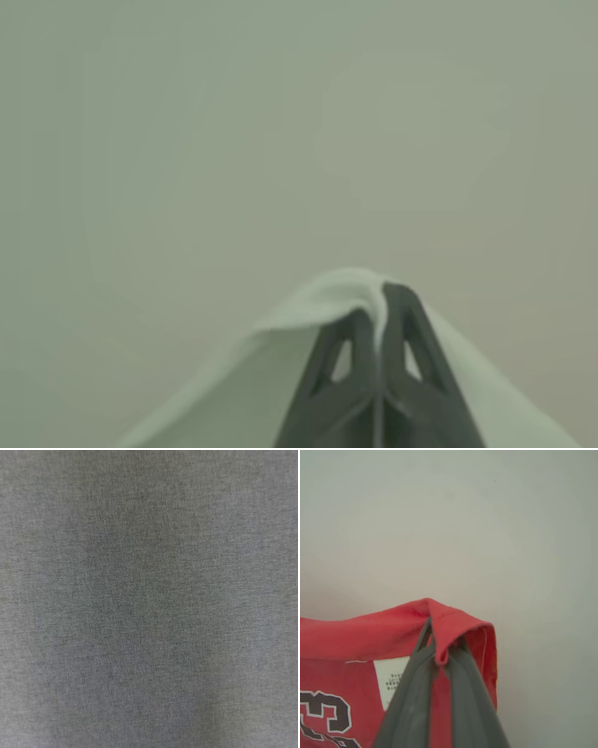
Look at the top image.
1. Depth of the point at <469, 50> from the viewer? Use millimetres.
313 millimetres
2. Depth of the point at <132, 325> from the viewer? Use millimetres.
245 millimetres
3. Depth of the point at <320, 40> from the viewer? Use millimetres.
276 millimetres
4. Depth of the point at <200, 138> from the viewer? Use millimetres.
243 millimetres
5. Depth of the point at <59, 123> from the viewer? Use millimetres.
222 millimetres
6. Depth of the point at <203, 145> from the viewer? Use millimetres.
244 millimetres
